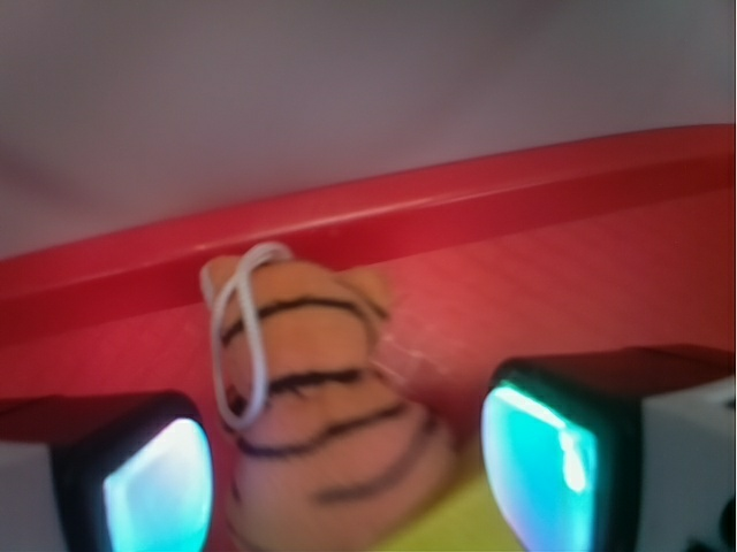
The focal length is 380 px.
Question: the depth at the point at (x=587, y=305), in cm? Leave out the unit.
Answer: 10.8

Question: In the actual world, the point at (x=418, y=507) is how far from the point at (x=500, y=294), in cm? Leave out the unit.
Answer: 6.3

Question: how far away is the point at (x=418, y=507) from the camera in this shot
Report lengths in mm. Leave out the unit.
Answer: 68

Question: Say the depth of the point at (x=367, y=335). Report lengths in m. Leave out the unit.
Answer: 0.076

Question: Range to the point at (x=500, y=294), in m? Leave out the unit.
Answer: 0.108

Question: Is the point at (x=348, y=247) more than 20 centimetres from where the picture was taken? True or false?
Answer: False

